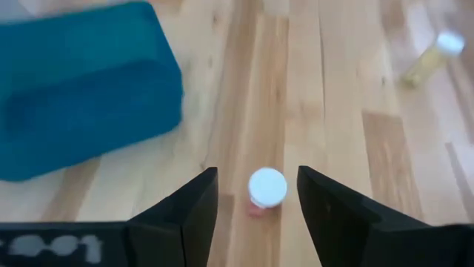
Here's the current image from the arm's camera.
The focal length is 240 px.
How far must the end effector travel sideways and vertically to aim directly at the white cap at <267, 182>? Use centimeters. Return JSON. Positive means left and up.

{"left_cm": -1.0, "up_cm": -3.5}

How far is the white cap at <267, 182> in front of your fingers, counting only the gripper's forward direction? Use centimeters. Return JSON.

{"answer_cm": 5.5}

